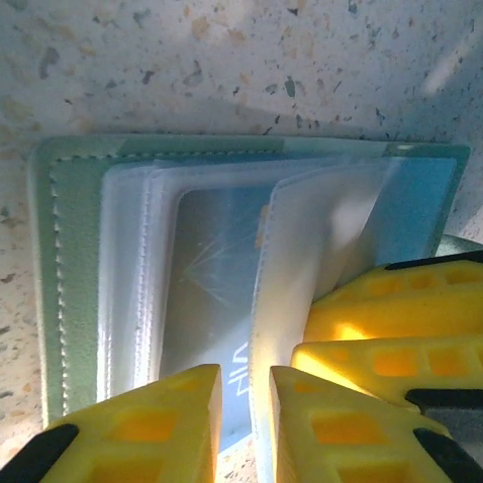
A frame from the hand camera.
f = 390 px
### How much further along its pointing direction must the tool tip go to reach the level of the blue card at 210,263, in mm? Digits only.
12

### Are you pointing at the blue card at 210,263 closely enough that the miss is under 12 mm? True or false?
False

